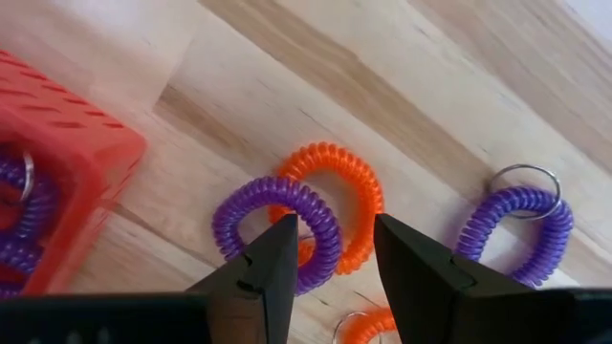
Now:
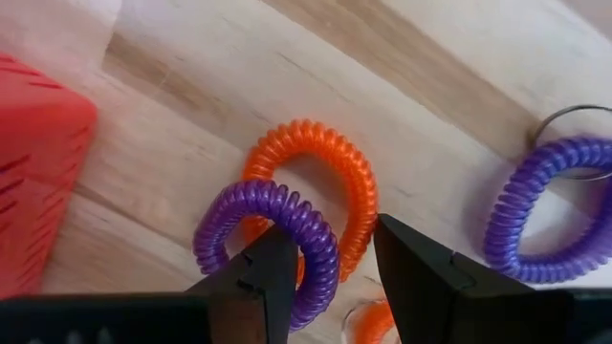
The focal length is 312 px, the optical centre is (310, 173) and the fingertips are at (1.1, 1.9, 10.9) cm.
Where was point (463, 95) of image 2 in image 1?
[438, 150]
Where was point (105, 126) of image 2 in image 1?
[149, 156]
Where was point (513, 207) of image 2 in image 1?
[473, 239]
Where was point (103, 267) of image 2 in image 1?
[125, 275]
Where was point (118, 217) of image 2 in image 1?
[146, 233]
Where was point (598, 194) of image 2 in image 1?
[536, 231]
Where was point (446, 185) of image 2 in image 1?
[422, 218]
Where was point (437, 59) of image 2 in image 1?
[420, 122]
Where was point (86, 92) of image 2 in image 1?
[138, 128]
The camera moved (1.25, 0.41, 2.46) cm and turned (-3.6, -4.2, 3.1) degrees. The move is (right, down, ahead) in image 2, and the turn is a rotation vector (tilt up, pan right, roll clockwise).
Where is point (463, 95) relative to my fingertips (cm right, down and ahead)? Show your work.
In image 1: (438, 150)
Lens distortion: small
Without the rotation = (438, 150) rotated by (3.6, 4.2, -3.1) degrees = (465, 121)
Shift in y = 121 − 95 = 26 px
Pixels from centre = 121 − 173 = -52 px
Depth = (focal length × move down − pixels from centre × move ahead) ÷ shift = (312 × 0.41 − (-52) × 2.46) ÷ 26 = (127.92 − (-127.92)) ÷ 26 = 255.84 ÷ 26 = 9.8 cm
Right of the camera = (x − centre x) × depth ÷ focal length = (463 − 310) × 9.8 ÷ 312 = 4.8 cm
Down from the camera = (y − centre y) × depth ÷ focal length = (95 − 173) × 9.8 ÷ 312 = -2.5 cm
Offset = (right, down, depth) − fingertips = (4.8, -2.5, 9.8) − (1.1, 1.9, 10.9) = (3.7, -4.4, -1.1) cm
Between the fingers? no
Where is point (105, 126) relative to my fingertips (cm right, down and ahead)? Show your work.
In image 1: (149, 156)
Lens distortion: small
Without the rotation = (149, 156) rotated by (3.6, 4.2, -3.1) degrees = (175, 145)
Shift in x = 175 − 105 = 70 px
Pixels from centre = 175 − 310 = -135 px
Depth = (focal length × move right − pixels from centre × move ahead) ÷ shift = (312 × 1.25 − (-135) × 2.46) ÷ 70 = (390 − (-332.1)) ÷ 70 = 722.1 ÷ 70 = 10.3 cm
Right of the camera = (x − centre x) × depth ÷ focal length = (105 − 310) × 10.3 ÷ 312 = -6.8 cm
Down from the camera = (y − centre y) × depth ÷ focal length = (126 − 173) × 10.3 ÷ 312 = -1.6 cm
Offset = (right, down, depth) − fingertips = (-6.8, -1.6, 10.3) − (1.1, 1.9, 10.9) = (-7.9, -3.5, -0.6) cm
Between the fingers? no
